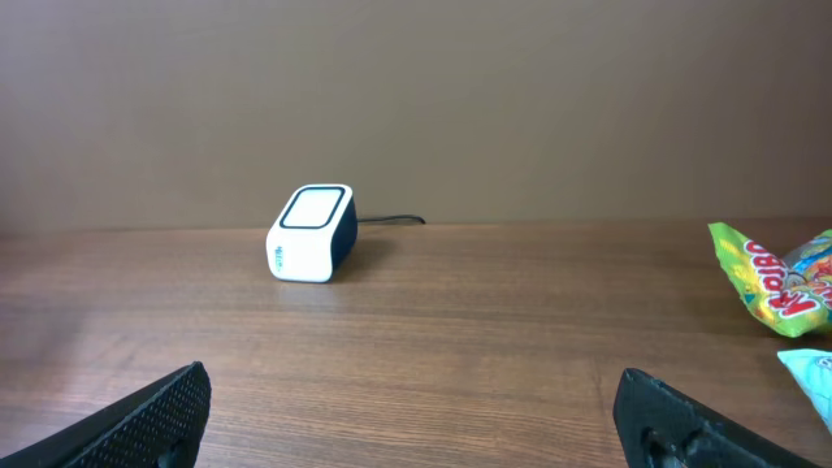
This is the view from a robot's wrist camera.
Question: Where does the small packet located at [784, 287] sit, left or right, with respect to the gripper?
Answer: Right

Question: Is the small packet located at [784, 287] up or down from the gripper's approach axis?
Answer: Down

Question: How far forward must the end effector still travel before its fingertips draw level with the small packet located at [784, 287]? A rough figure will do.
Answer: 234 millimeters

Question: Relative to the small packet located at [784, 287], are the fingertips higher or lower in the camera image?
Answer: Lower

